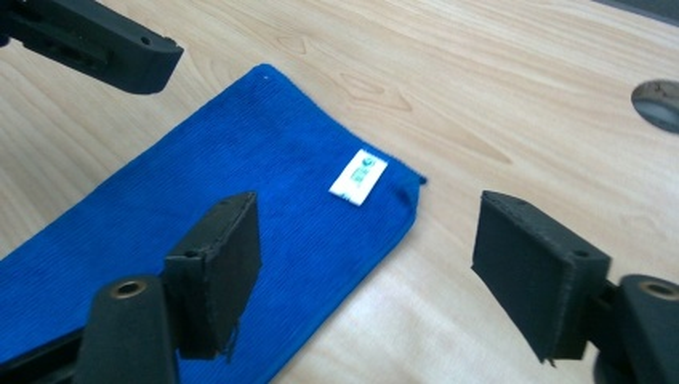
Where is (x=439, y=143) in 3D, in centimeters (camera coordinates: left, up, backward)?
(-6.4, 3.1, -22.2)

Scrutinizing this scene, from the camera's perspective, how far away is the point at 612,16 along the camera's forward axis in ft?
0.89

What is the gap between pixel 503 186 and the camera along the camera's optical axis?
0.669 feet

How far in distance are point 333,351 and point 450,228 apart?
90 millimetres

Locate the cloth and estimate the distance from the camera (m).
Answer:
(170, 192), 0.213 m

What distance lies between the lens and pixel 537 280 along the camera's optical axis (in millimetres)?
75

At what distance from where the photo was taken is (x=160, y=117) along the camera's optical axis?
24.9 cm

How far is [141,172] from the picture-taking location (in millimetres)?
223

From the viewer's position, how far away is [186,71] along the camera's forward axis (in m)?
0.27

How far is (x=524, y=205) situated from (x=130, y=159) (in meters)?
0.24

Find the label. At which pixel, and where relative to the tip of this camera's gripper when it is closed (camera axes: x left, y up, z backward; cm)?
(357,176), offset (-0.2, 1.5, -9.1)

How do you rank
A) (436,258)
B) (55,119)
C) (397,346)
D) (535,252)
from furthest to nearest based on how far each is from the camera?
(55,119) > (436,258) > (397,346) > (535,252)

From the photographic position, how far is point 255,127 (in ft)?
0.76

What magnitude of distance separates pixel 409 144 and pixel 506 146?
61 millimetres

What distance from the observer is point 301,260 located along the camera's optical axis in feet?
0.61

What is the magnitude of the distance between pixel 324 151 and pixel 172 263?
0.525ft

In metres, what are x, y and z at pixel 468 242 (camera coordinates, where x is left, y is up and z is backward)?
(-0.070, -0.028, -0.188)

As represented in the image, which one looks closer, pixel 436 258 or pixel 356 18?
pixel 436 258
